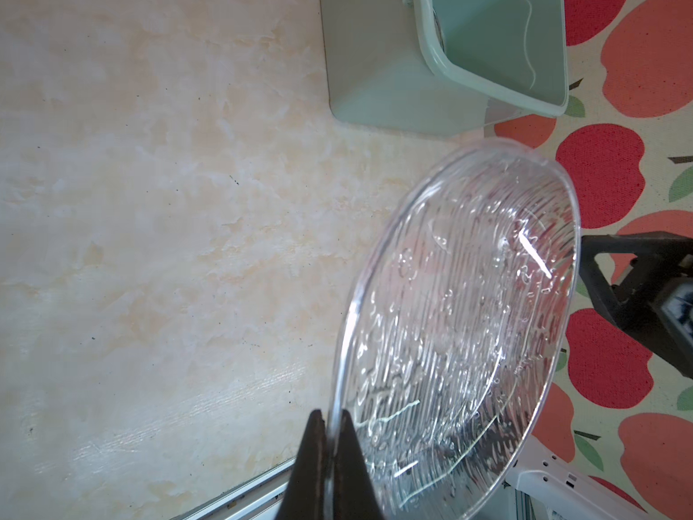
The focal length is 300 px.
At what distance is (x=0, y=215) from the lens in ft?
0.770

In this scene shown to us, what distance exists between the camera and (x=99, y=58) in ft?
0.900

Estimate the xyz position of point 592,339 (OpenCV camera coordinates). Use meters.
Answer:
(0.502, 0.152, 0.652)

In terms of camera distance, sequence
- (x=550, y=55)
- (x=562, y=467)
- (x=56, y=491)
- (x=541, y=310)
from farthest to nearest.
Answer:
1. (x=550, y=55)
2. (x=562, y=467)
3. (x=56, y=491)
4. (x=541, y=310)

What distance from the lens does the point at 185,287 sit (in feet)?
1.064

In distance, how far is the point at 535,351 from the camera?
0.163m

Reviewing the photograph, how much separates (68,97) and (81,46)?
49 millimetres

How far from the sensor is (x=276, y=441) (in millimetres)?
392

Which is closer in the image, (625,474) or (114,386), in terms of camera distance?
(114,386)

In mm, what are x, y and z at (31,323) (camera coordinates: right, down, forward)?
(-278, 52, 247)

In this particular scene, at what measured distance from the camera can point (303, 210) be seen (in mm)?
416

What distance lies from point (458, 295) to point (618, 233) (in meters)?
0.668

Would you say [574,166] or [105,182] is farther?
[574,166]

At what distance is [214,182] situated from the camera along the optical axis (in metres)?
0.342

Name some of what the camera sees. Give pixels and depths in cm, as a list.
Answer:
- apple wallpaper [657, 60]: 53.7 cm

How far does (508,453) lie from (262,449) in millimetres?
312

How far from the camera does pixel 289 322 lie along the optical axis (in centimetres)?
40.3

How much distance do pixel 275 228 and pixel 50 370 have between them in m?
0.256
